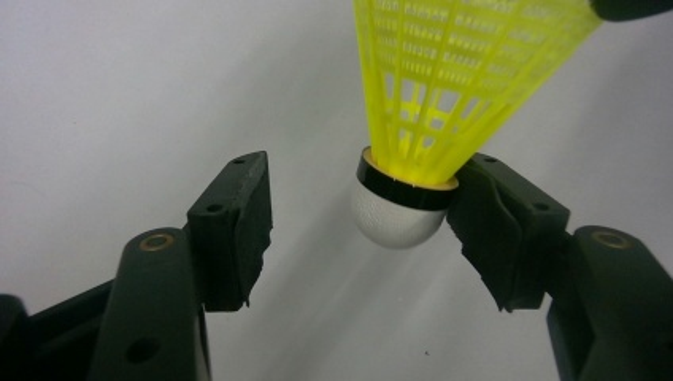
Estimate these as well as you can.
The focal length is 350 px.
the point at column 229, row 361 vs the point at column 89, row 300, which is further away -> The point at column 229, row 361.
which one closer to camera, the point at column 503, row 250 or the point at column 16, row 115? -> The point at column 503, row 250.
Say whether the point at column 353, row 292 is located less than 0.2 m from the camera that shot this. Yes or no? -> Yes.
distance from camera to the point at column 219, row 348, in metres? -> 0.134 m.
How far does the point at column 16, row 115 sit from the point at column 229, row 361, in metres? -> 0.135 m.
How far off is the point at column 307, row 357 from whoever took this picture, in metres? -> 0.136 m.
Between the point at column 503, row 250 and the point at column 307, row 357, how far is it, in metres? -> 0.093 m.
